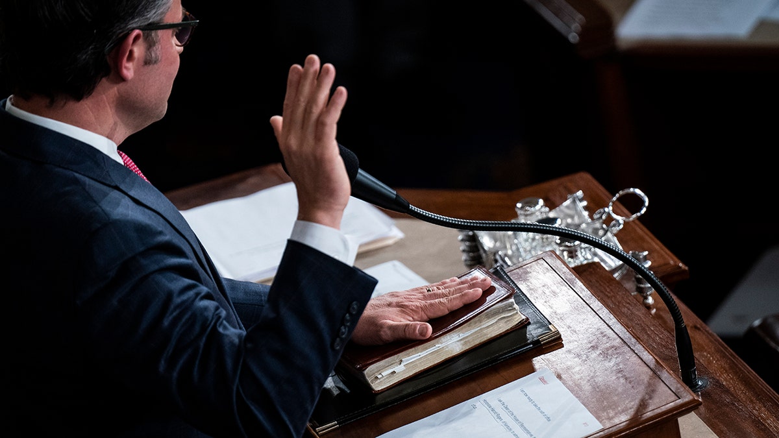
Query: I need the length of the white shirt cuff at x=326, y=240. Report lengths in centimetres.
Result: 7.1 centimetres
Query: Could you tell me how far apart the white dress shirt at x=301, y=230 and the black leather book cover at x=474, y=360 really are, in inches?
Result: 11.1 inches
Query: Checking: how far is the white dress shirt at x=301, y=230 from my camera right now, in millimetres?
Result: 1424 millimetres
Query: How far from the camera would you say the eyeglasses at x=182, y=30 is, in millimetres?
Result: 1492 millimetres
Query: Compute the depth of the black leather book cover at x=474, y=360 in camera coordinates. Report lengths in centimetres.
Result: 157.3 centimetres
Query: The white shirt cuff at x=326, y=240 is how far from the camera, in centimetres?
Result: 142.4 centimetres
